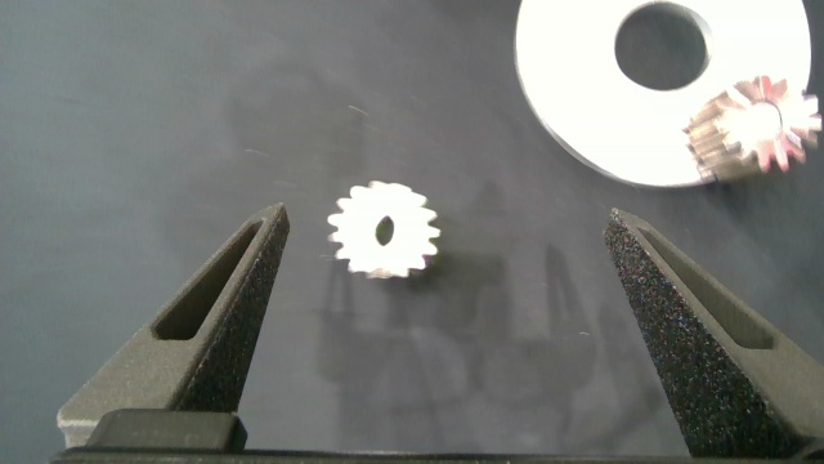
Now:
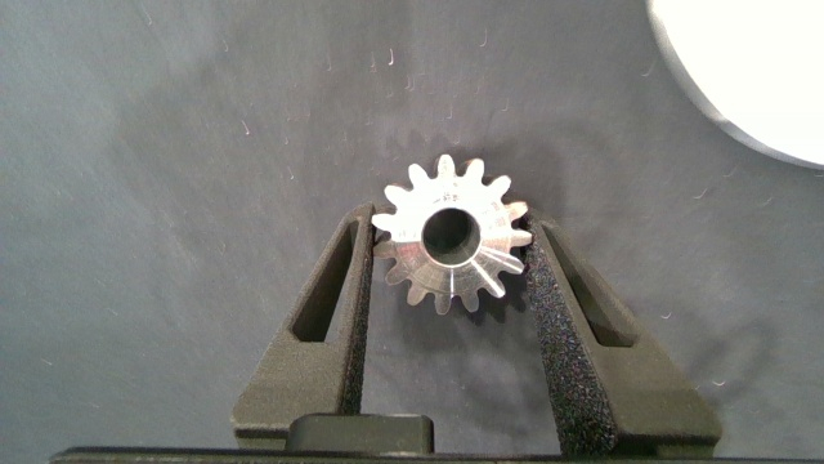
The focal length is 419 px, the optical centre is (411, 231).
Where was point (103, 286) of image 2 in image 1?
[125, 264]
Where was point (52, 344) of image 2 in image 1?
[76, 310]
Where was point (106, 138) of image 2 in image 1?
[144, 154]
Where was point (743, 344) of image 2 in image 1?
[603, 310]
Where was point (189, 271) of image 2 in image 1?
[194, 252]
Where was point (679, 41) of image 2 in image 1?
[538, 100]
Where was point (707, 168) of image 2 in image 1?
[566, 183]
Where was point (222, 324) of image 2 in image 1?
hidden
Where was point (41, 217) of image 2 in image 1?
[86, 210]
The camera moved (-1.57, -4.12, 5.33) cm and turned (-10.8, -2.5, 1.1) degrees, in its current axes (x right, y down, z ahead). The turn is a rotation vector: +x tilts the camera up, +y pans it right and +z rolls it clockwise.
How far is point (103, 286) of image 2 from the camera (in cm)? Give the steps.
Same point in image 1: (125, 264)
Lens distortion: small
Corrected for the turn = (125, 264) rotated by (10.8, 2.5, -1.1) degrees = (151, 190)
Shift in y = 190 − 286 = -96 px
Pixels from centre = 190 − 231 = -41 px
Depth = (focal length × move down − pixels from centre × move ahead) / shift = (419 × (-4.12) − (-41) × 5.33) / (-96) = (-1726.28 − (-218.53)) / (-96) = -1507.75 / (-96) = 15.7 cm
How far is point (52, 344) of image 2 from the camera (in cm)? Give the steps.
Same point in image 1: (76, 310)
Lens distortion: small
Corrected for the turn = (76, 310) rotated by (10.8, 2.5, -1.1) degrees = (111, 235)
Shift in y = 235 − 344 = -109 px
Pixels from centre = 235 − 231 = 4 px
Depth = (focal length × move down − pixels from centre × move ahead) / shift = (419 × (-4.12) − 4 × 5.33) / (-109) = (-1726.28 − 21.32) / (-109) = -1747.6 / (-109) = 16.0 cm
